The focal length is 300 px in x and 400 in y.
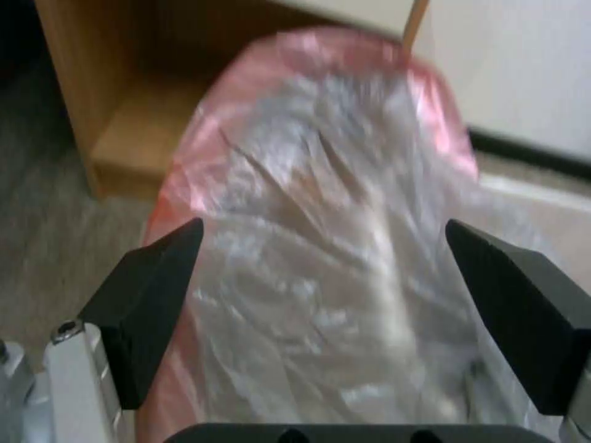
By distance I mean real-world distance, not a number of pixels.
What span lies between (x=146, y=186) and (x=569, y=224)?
1.632ft

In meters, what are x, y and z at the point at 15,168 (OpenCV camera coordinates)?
(-0.429, -0.062, 0.457)

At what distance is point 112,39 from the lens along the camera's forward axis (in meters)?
0.440

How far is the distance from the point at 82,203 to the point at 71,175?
0.163 feet

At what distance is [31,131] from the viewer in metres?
0.495

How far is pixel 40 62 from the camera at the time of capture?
576 millimetres

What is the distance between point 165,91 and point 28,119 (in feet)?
0.749

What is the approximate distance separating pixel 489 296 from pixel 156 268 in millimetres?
102

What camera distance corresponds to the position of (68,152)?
496 mm

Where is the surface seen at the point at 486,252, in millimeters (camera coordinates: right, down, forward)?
(60, 7, 95)

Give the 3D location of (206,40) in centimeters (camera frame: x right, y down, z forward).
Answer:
(-18.6, -28.3, 62.3)

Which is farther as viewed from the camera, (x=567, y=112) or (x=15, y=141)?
(x=567, y=112)

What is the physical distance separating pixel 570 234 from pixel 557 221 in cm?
1.7

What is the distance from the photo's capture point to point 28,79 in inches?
21.46

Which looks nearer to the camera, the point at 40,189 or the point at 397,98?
the point at 397,98

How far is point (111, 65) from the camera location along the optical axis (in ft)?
1.455

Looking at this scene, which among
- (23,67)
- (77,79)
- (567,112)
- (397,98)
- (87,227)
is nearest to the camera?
(397,98)

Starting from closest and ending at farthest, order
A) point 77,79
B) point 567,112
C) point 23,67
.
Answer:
point 77,79
point 23,67
point 567,112

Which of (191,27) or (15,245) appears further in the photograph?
(191,27)

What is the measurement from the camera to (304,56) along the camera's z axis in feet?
0.597

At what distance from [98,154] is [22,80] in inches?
10.42

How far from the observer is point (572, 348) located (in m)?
0.068

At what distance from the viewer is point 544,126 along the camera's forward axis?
0.769 m
